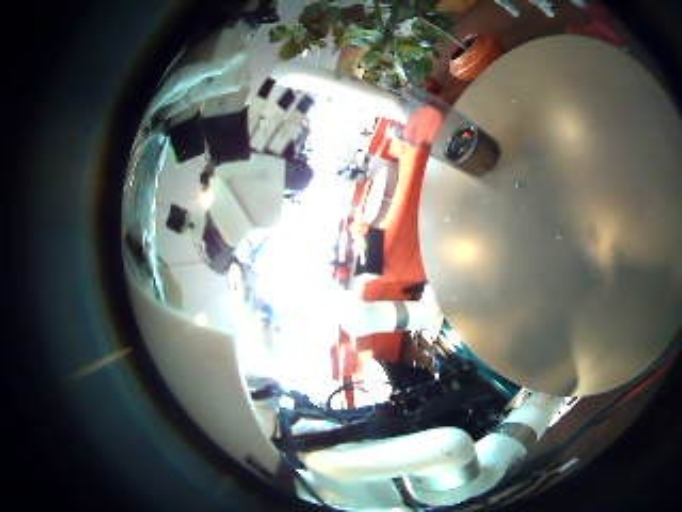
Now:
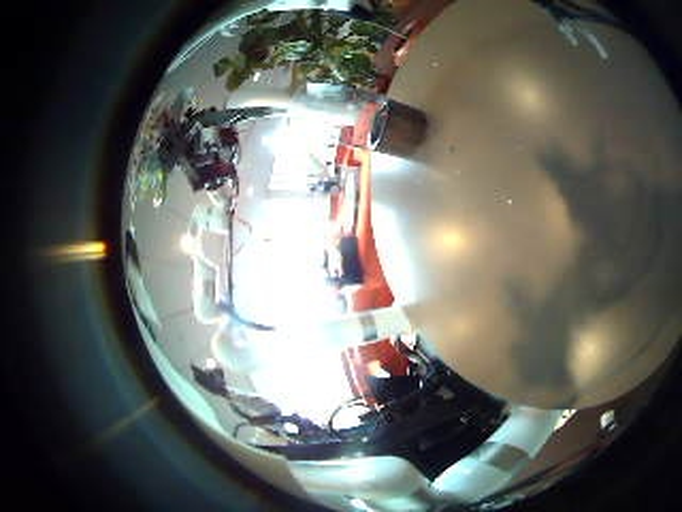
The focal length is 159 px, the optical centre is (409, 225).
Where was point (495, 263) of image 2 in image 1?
[540, 281]
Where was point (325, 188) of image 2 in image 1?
[351, 174]
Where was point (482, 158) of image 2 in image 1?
[546, 203]
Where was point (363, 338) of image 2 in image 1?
[395, 326]
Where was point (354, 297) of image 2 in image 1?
[366, 286]
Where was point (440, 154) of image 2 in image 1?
[508, 185]
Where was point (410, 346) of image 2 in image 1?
[429, 341]
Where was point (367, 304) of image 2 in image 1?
[378, 295]
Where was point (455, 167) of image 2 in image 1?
[522, 202]
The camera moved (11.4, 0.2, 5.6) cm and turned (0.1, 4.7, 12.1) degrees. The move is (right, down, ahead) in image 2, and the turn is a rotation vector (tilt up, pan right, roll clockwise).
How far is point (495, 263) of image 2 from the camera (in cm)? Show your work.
Same point in image 1: (540, 281)
Lens distortion: too large to triangulate
Estimated depth ≈ 17.7 cm
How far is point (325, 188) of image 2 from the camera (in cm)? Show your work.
Same point in image 1: (351, 174)
Lens distortion: too large to triangulate
Estimated depth ≈ 442.1 cm
